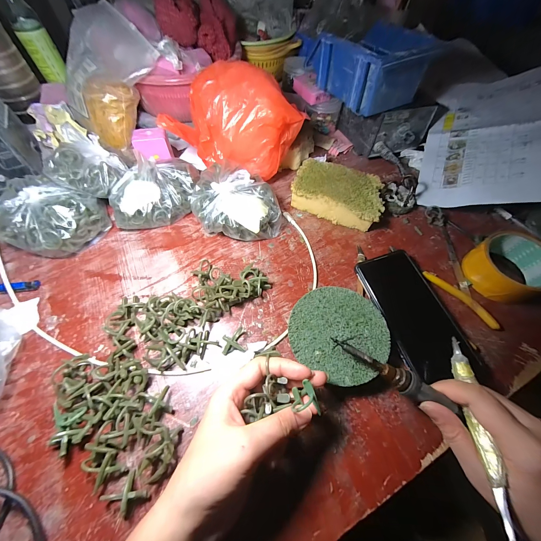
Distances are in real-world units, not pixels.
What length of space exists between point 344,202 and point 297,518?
355 millimetres

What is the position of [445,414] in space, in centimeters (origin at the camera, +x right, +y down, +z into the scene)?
(15.2, 12.6, 20.9)

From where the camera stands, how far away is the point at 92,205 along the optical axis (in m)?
0.326

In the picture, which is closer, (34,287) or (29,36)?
(34,287)

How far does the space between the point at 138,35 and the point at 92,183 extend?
25.8cm

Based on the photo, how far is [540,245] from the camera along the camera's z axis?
316 millimetres

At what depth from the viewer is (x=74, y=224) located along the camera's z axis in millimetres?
311

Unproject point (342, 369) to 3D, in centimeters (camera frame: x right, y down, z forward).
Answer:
(7.4, 10.1, 24.6)

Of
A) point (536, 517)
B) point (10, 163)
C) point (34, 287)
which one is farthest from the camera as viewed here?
point (10, 163)

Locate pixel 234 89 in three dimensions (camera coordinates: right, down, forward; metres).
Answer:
(-0.049, -0.250, 0.332)

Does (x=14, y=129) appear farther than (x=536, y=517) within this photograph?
Yes

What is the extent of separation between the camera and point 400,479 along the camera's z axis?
0.737 ft

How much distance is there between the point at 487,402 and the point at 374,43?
0.560 m

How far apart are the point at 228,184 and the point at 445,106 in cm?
47.3

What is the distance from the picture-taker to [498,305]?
31.6cm

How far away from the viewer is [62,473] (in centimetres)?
21.7

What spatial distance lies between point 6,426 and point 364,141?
621mm

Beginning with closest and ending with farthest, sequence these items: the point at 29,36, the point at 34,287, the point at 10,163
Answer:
the point at 34,287
the point at 10,163
the point at 29,36

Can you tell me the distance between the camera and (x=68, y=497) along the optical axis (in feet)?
0.685

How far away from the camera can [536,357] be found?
28.8 centimetres

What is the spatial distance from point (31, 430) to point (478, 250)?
0.549 meters

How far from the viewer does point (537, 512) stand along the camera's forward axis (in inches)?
6.75

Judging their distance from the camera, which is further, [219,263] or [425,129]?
[425,129]
